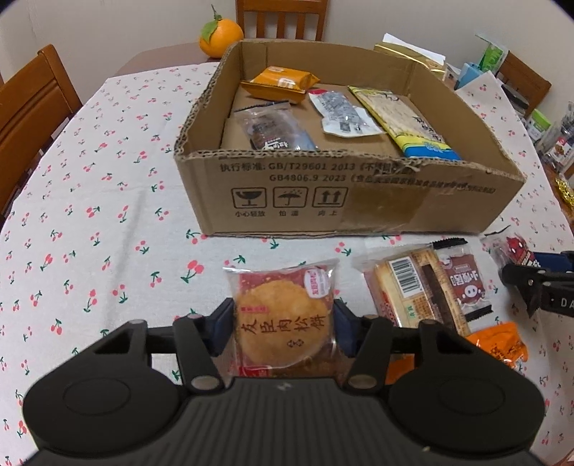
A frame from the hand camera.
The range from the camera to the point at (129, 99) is 0.303 meters.
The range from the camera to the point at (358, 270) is 0.182 meters.
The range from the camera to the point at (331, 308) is 0.142 meters.
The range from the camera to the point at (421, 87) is 0.279 meters.
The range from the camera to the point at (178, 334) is 0.083 meters.
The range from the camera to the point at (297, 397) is 0.052 meters.
